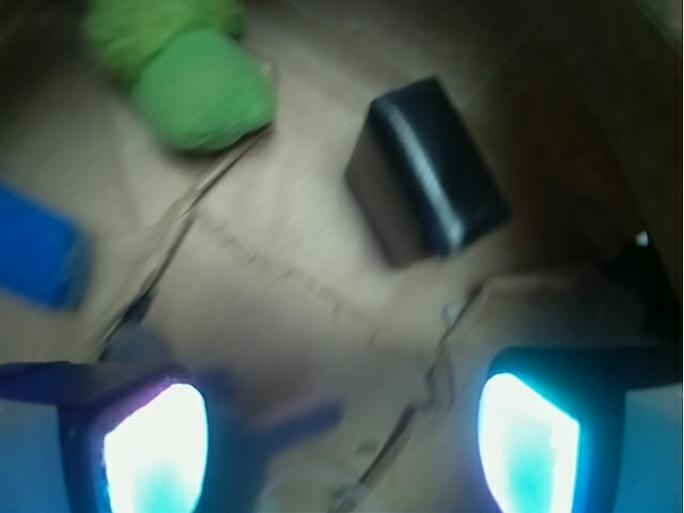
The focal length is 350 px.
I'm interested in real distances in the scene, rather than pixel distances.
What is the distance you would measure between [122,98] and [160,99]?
0.038m

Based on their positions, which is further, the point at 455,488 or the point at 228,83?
the point at 455,488

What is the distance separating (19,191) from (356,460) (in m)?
0.151

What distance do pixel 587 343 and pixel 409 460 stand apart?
0.277 ft

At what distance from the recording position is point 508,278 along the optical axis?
0.431ft

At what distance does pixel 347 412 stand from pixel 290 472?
0.030 metres

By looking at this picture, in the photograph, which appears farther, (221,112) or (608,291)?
(608,291)

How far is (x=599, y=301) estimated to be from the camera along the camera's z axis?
134 millimetres

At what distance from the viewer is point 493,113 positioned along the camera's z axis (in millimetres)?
124

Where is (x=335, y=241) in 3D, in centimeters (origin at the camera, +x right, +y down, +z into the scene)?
(0.4, -0.7, 12.7)

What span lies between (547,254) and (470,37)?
0.085 meters

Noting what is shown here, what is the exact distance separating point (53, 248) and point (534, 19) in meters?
0.153

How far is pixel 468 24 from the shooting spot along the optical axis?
0.358 ft

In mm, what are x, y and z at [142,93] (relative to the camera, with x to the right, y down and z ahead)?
(-50, -46, 93)

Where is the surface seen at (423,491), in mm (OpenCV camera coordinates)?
(37, 87, 128)

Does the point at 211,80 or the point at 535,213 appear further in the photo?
the point at 535,213

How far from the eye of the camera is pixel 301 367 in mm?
124

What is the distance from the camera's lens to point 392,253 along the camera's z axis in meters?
0.122

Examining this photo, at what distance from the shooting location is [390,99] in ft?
0.278

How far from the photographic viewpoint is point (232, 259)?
122 mm

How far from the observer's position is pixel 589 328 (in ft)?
0.441
